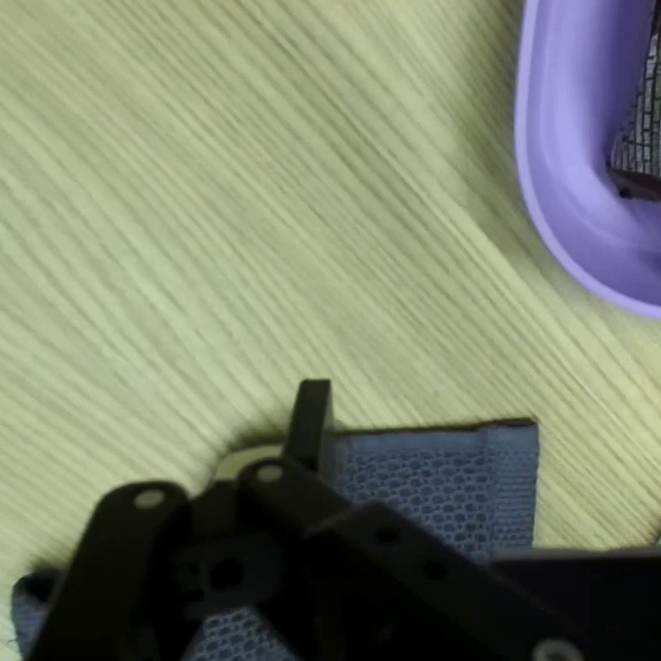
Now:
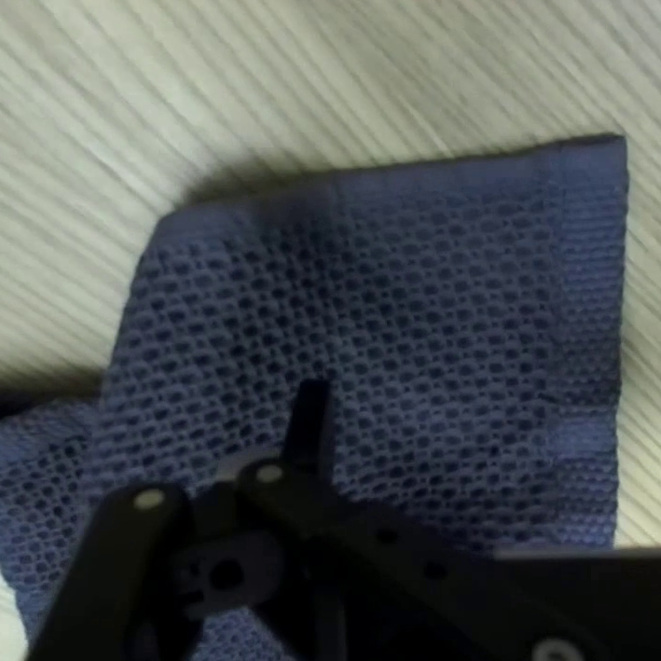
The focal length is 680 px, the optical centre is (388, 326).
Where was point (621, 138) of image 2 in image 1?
[535, 423]
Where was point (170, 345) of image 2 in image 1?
hidden
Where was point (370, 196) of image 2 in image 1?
[371, 450]
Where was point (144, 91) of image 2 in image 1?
[225, 377]
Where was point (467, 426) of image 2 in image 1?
hidden
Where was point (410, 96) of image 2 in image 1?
[403, 390]
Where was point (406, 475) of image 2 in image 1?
hidden
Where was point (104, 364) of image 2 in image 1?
hidden
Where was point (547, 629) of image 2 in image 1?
on the gripper
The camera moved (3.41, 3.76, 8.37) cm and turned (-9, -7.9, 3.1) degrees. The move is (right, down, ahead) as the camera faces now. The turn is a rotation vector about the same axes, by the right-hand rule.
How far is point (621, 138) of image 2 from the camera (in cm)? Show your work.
Match in image 1: (535, 423)
Lens distortion: small
With the camera's turn undone = (535, 423) rotated by (9, 7.9, -3.1) degrees = (637, 306)
Parallax in y = 306 - 138 = 168 px
Pixels from centre = 306 - 326 = -20 px
Depth = (focal length × move down - pixels from centre × move ahead) / parallax = (680 × 3.76 - (-20) × 8.37) / 168 = (2556.8 - (-167.4)) / 168 = 2724.2 / 168 = 16.2 cm
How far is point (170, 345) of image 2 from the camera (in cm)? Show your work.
Match in image 1: hidden, so can't triangulate
Estimated depth ≈ 16.7 cm
